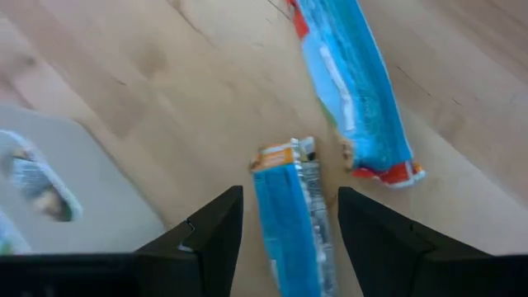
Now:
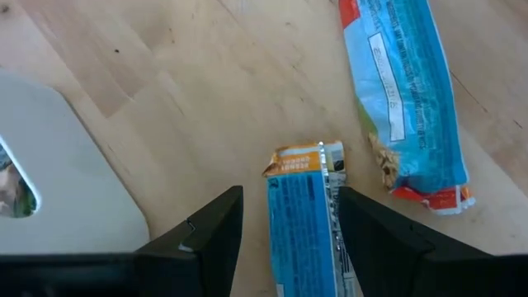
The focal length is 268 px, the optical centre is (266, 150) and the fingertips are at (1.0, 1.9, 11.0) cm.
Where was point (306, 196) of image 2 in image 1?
[285, 184]
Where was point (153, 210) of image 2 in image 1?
[163, 209]
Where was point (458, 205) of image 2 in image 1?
[410, 178]
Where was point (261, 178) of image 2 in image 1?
[248, 174]
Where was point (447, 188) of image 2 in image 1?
[397, 165]
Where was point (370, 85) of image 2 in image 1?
[326, 87]
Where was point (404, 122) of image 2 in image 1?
[353, 114]
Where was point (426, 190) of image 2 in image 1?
[380, 169]
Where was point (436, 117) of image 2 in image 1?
[377, 107]
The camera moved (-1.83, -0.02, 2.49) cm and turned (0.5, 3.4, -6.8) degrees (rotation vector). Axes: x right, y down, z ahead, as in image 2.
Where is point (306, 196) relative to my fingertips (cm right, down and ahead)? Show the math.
Same point in image 1: (285, 184)
Lens distortion: small
Corrected for the turn = (285, 184) rotated by (-0.5, -3.4, 6.8) degrees = (265, 187)
Disparity in x = 265 - 306 = -41 px
Pixels from centre = 265 - 266 = -1 px
Depth = (focal length * move right - pixels from centre * move ahead) / disparity = (268 * (-1.83) - (-1) * 2.49) / (-41) = (-490.44 - (-2.49)) / (-41) = -487.95 / (-41) = 11.9 cm
Right of the camera = (x - centre x) * depth / focal length = (306 - 266) * 11.9 / 268 = 1.8 cm
Down from the camera = (y - centre y) * depth / focal length = (196 - 150) * 11.9 / 268 = 2.0 cm
Offset = (right, down, depth) - fingertips = (1.8, 2.0, 11.9) - (1.0, 1.9, 11.0) = (0.8, 0.1, 0.9) cm
If I closed now, would that point be between the fingertips? maybe
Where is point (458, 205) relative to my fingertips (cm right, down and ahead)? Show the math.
Same point in image 1: (410, 178)
Lens distortion: small
Corrected for the turn = (410, 178) rotated by (-0.5, -3.4, 6.8) degrees = (386, 195)
Disparity in x = 386 - 458 = -72 px
Pixels from centre = 386 - 266 = 120 px
Depth = (focal length * move right - pixels from centre * move ahead) / disparity = (268 * (-1.83) - 120 * 2.49) / (-72) = (-490.44 - 298.8) / (-72) = -789.24 / (-72) = 11.0 cm
Right of the camera = (x - centre x) * depth / focal length = (458 - 266) * 11.0 / 268 = 7.9 cm
Down from the camera = (y - centre y) * depth / focal length = (205 - 150) * 11.0 / 268 = 2.3 cm
Offset = (right, down, depth) - fingertips = (7.9, 2.3, 11.0) - (1.0, 1.9, 11.0) = (6.9, 0.4, 0.0) cm
If I closed now, would that point be between the fingertips? no
